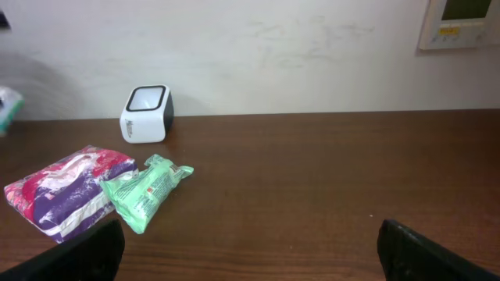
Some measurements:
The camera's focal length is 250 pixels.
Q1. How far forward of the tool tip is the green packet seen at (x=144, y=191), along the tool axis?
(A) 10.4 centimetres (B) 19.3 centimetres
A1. (B) 19.3 centimetres

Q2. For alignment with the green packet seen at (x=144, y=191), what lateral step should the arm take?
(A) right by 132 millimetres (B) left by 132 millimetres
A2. (B) left by 132 millimetres

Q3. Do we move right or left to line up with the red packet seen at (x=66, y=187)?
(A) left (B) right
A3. (A) left

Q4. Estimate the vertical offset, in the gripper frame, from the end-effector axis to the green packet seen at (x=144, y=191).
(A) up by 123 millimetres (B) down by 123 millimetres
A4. (B) down by 123 millimetres

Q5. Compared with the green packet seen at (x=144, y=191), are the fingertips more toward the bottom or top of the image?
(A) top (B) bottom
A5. (B) bottom

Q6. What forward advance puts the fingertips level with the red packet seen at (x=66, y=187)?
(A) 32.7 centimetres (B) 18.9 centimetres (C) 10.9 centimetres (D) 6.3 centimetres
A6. (B) 18.9 centimetres

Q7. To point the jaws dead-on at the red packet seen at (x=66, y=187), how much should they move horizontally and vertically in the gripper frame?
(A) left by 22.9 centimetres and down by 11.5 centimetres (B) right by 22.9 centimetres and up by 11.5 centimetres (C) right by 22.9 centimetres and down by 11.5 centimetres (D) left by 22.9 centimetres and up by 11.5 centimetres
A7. (A) left by 22.9 centimetres and down by 11.5 centimetres

